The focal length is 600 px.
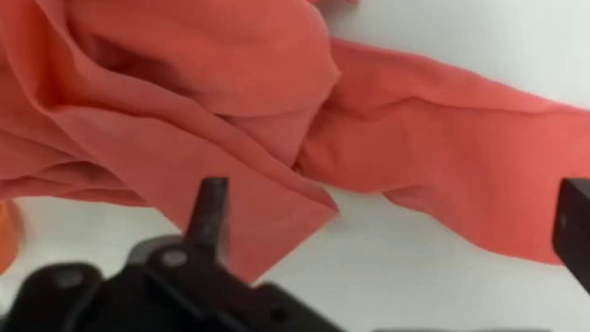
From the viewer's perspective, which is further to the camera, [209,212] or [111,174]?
[111,174]

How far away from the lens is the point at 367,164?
0.33 m

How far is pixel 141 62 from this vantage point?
0.24 metres

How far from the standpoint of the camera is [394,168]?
13.04 inches

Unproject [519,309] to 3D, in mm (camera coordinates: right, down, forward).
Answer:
(144, 92, 403)

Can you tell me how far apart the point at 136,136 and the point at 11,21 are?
2.53 inches

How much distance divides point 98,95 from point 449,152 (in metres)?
0.18

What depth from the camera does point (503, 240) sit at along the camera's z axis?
1.193 feet

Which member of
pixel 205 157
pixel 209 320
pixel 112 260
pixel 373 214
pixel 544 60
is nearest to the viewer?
pixel 209 320

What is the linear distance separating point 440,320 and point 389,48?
198 millimetres

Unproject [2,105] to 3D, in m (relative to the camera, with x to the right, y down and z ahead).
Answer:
(-0.124, -0.026, 0.250)

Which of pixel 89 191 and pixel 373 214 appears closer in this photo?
pixel 89 191

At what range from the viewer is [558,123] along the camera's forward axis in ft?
1.02

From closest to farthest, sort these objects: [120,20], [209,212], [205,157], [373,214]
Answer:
[209,212] → [120,20] → [205,157] → [373,214]

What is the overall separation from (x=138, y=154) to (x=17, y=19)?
71mm

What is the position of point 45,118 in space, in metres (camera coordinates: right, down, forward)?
(-0.105, -0.020, 0.250)

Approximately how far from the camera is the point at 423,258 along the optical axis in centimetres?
39.4

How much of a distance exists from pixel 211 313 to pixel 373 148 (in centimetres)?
24.4

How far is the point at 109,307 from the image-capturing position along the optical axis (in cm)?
11.0

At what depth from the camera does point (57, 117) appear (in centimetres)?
23.6

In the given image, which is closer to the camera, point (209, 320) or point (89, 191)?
point (209, 320)

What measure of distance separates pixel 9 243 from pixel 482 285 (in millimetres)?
316

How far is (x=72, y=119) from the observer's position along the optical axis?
23.8 cm
